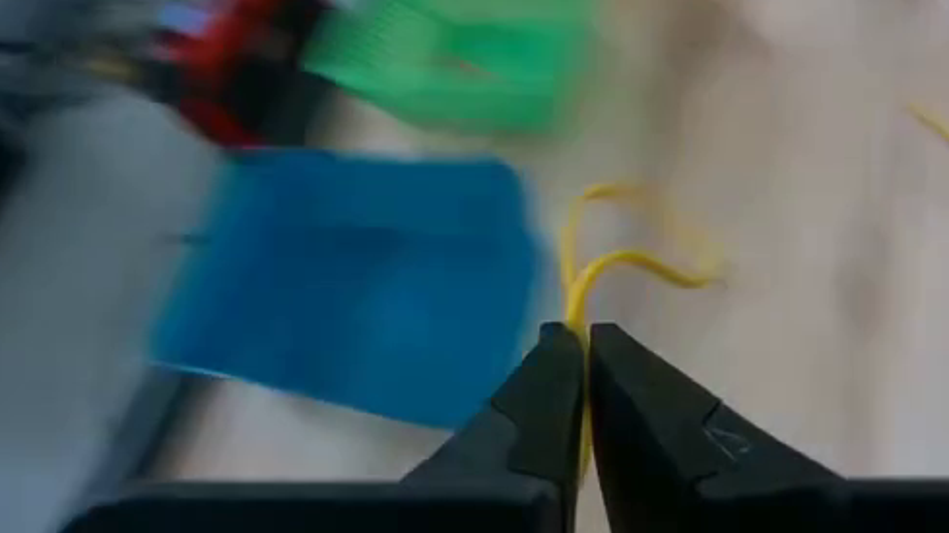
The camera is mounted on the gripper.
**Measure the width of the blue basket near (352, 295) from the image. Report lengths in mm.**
Roughly 181mm

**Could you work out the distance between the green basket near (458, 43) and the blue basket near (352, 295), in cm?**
Roughly 19.2cm

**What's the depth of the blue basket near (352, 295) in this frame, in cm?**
Roughly 37.0cm

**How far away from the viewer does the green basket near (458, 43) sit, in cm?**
Roughly 43.8cm

